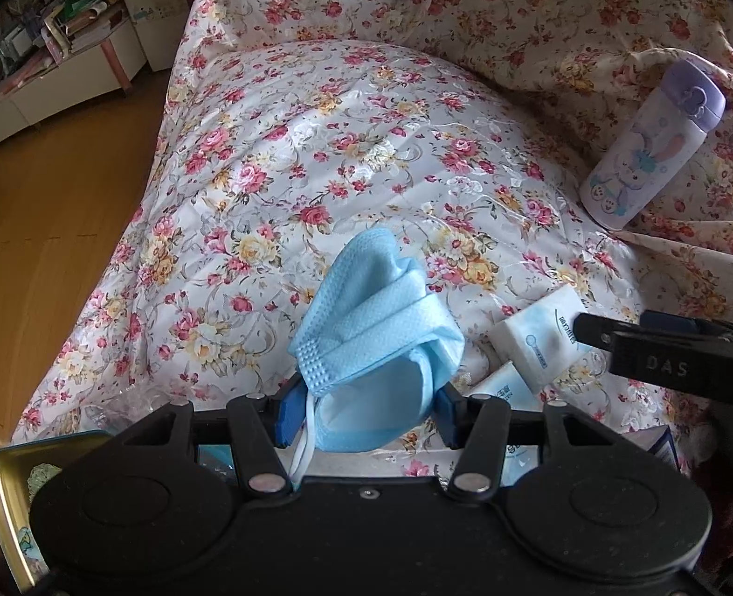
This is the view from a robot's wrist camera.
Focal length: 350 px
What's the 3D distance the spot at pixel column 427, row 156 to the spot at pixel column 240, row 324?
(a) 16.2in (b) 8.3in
b

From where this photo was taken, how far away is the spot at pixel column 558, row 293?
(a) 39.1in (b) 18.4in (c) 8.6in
c

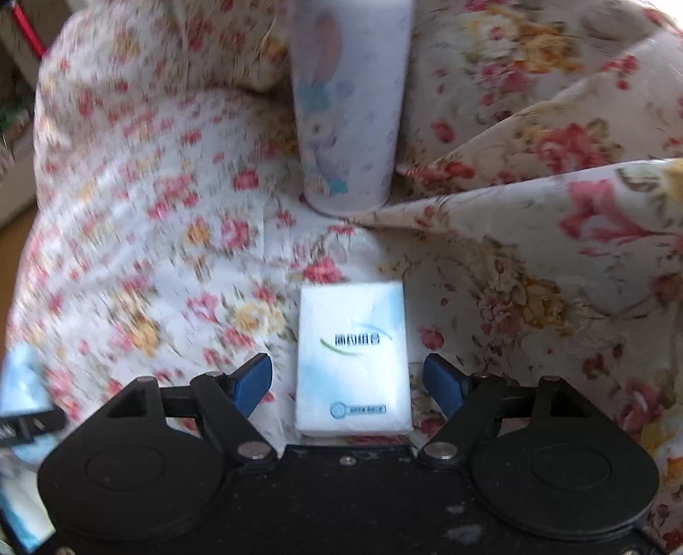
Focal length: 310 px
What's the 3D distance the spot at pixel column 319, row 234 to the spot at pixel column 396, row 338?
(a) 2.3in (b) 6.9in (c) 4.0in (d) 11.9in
c

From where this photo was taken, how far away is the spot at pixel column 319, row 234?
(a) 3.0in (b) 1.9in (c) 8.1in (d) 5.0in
c

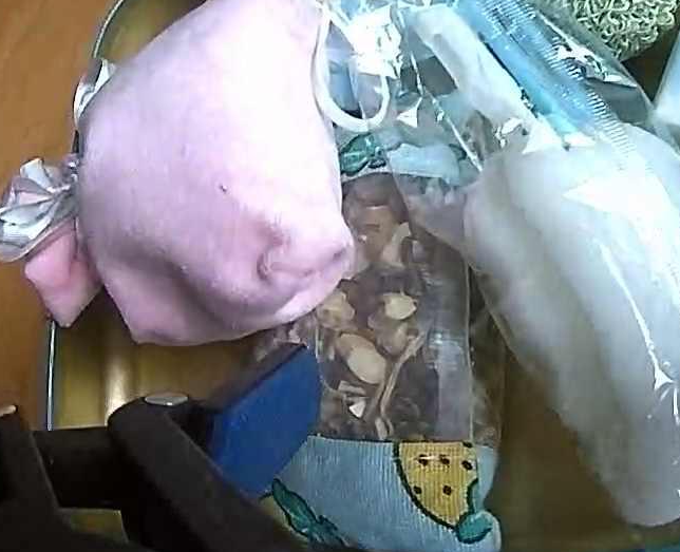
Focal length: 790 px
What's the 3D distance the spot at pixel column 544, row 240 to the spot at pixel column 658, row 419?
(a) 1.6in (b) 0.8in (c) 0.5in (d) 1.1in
a

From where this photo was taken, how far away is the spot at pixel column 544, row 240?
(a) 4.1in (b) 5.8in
b

